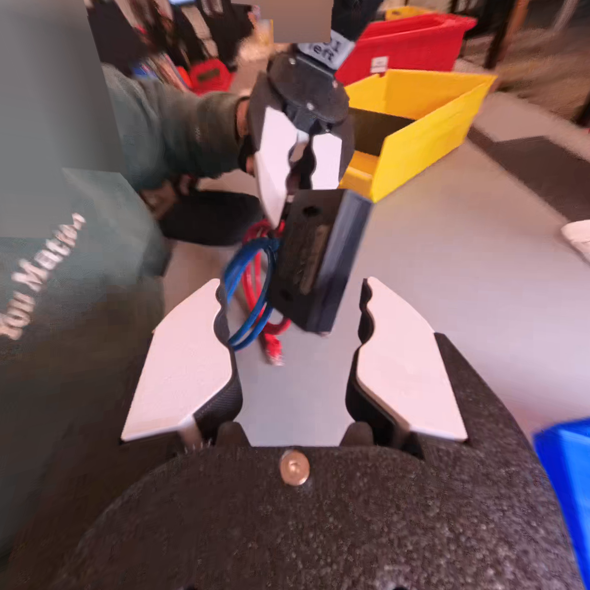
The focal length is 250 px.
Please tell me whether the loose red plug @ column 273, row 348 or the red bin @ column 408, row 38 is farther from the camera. the red bin
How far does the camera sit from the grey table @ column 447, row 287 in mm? 288 mm
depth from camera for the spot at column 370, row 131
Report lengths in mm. 473 mm
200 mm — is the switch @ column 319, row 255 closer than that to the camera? yes
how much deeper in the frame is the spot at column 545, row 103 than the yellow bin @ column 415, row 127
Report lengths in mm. 1965 mm
